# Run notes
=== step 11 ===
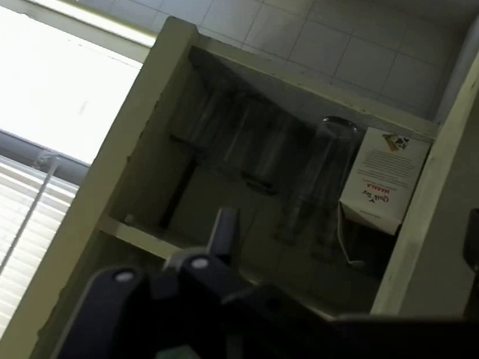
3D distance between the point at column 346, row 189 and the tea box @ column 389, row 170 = 6.7 cm
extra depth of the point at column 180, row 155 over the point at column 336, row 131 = 15.5 cm
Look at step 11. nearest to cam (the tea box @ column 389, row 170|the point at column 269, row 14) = the tea box @ column 389, row 170
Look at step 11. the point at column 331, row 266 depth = 83.4 cm
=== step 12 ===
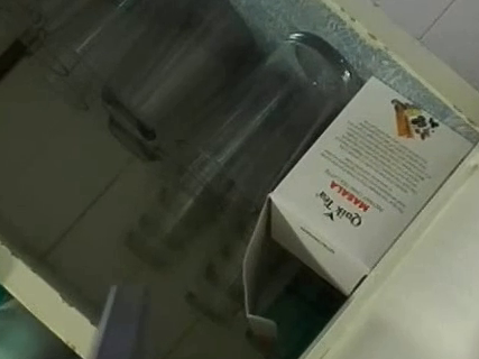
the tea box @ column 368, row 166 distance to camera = 61.1 cm
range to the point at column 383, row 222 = 59.5 cm
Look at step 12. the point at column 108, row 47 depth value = 69.5 cm
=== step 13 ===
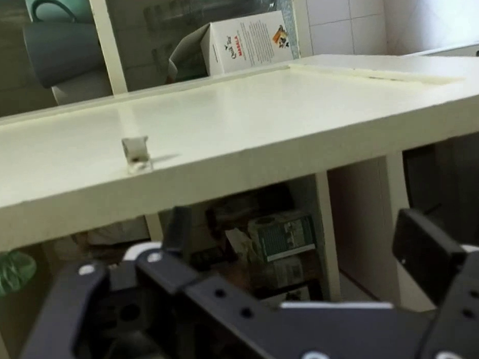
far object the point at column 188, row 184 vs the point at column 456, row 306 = the point at column 188, row 184
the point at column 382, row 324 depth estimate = 9.2 cm
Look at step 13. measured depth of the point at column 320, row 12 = 91.0 cm
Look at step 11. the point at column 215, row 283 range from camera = 10.8 cm
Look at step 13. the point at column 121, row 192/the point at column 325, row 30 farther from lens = the point at column 325, row 30
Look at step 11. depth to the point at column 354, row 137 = 65.5 cm
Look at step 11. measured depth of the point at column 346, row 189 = 61.3 cm
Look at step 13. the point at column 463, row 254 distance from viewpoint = 12.8 cm
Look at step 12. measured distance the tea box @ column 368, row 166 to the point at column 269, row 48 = 17.9 cm
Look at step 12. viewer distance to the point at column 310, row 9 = 62.3 cm
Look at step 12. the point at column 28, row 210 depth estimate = 83.9 cm
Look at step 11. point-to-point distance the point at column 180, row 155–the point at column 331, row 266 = 37.2 cm
